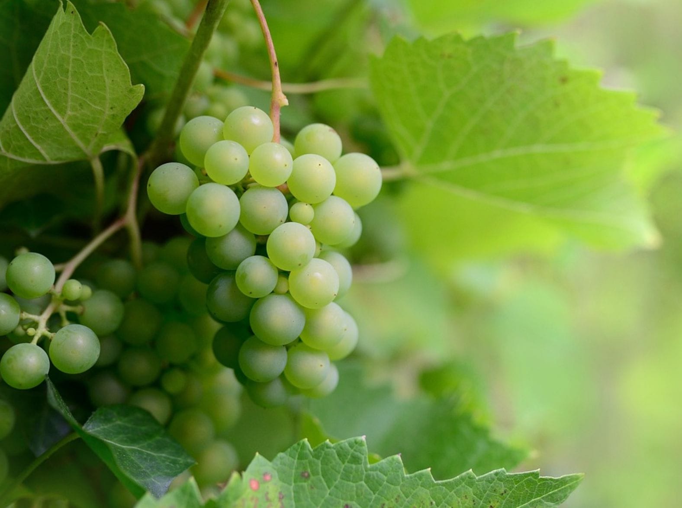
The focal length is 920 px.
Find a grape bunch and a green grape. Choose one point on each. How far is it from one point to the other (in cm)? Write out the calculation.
Grape bunch: pixel (271, 246), depth ≈ 22.9 cm
Green grape: pixel (277, 319), depth ≈ 22.9 cm
Offset across the image ≈ 1.8 cm
Depth offset = 22.9 − 22.9 = 0.0 cm
Total distance = √(offset across the image² + depth offset²) = √(1.8² + 0.0²) = 1.8 cm
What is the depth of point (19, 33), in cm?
25.3
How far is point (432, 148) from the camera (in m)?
0.321
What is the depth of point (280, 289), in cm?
23.6
